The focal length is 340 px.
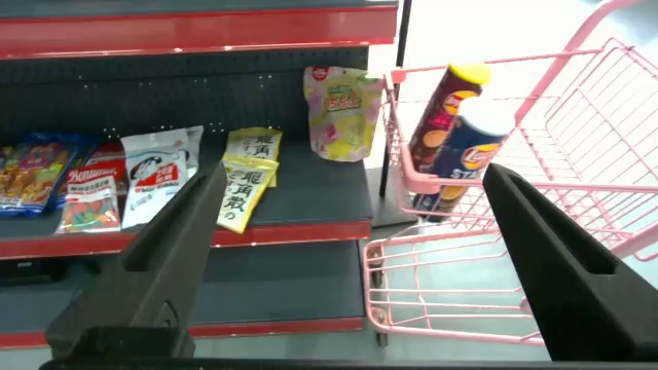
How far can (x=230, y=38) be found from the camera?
381 mm

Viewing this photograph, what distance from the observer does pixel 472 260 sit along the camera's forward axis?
119.0 centimetres

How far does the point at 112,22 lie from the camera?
14.60 inches

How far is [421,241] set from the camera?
112.1cm

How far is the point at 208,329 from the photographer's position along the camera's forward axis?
964 millimetres

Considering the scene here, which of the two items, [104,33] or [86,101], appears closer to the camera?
[104,33]

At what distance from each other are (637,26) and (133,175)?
3.398 m

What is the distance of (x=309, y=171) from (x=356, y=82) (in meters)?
0.221

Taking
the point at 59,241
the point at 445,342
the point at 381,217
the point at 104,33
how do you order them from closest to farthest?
the point at 104,33
the point at 59,241
the point at 445,342
the point at 381,217

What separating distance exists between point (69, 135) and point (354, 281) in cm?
85.0

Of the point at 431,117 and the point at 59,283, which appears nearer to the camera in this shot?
the point at 431,117

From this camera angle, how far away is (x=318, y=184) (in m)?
0.757

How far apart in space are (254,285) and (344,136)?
21.70 inches

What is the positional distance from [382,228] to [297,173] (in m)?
0.620

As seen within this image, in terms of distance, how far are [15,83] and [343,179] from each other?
2.475ft

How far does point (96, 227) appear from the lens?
0.683 m

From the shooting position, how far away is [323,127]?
765 millimetres

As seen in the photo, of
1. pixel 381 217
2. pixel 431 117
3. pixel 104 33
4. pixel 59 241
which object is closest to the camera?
pixel 104 33

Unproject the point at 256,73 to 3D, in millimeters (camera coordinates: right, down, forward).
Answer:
(-157, -253, 757)

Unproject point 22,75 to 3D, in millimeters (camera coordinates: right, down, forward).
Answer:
(-660, -240, 732)

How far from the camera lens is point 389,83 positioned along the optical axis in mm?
640

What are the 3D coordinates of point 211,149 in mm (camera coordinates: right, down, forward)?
(-284, -90, 830)

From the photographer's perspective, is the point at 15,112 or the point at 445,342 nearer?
the point at 15,112
